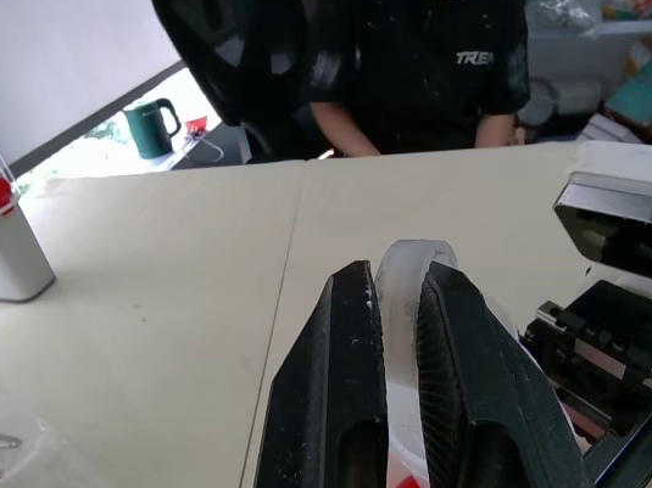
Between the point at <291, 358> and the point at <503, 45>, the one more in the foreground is the point at <291, 358>.
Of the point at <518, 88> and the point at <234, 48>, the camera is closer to the point at <518, 88>.
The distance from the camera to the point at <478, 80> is 0.92 meters.
